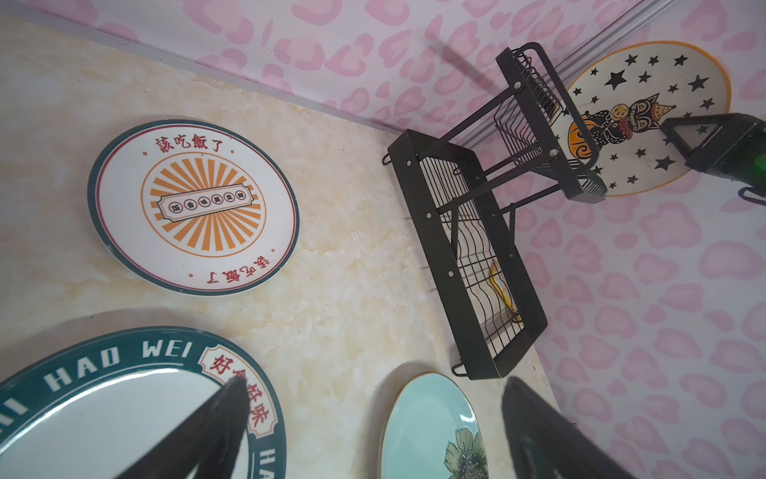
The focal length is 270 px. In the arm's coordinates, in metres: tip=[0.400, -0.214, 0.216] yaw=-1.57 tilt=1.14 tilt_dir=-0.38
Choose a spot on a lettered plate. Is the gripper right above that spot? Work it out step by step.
Lettered plate: pixel (192, 205)
Spot straight below the gripper: (219, 406)
Offset right in the image ≈ -0.070 m
Offset up in the image ≈ 0.162 m
Image right, in the arm's axes = (cos(yaw), sin(yaw)) = (cos(-1.57), sin(-1.57)) = (0.001, -1.000)
Image up, in the arm's axes = (-sin(yaw), cos(yaw)) = (1.000, 0.001)
Move = offset right × image right + offset up × image up = -0.070 × (0.001, -1.000) + 0.162 × (1.000, 0.001) = (0.162, 0.070) m
Target = tip + move = (0.400, -0.214) + (0.162, 0.070) = (0.562, -0.144) m
Distance to move = √(0.162² + 0.070²) = 0.176 m
Lined up (within 0.02 m)? 0.176 ≥ 0.02, so no
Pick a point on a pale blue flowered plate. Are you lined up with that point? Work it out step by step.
Pale blue flowered plate: pixel (432, 446)
Spot straight below the gripper: (219, 406)
Offset right in the image ≈ 0.269 m
Offset up in the image ≈ -0.043 m
Image right, in the arm's axes = (cos(yaw), sin(yaw)) = (cos(-1.57), sin(-1.57)) = (0.001, -1.000)
Image up, in the arm's axes = (-sin(yaw), cos(yaw)) = (1.000, 0.001)
Move = offset right × image right + offset up × image up = 0.269 × (0.001, -1.000) + (-0.043) × (1.000, 0.001) = (-0.043, -0.269) m
Target = tip + move = (0.400, -0.214) + (-0.043, -0.269) = (0.357, -0.483) m
Distance to move = √((-0.043)² + (-0.269)²) = 0.272 m
Lined up (within 0.02 m)? 0.272 ≥ 0.02, so no
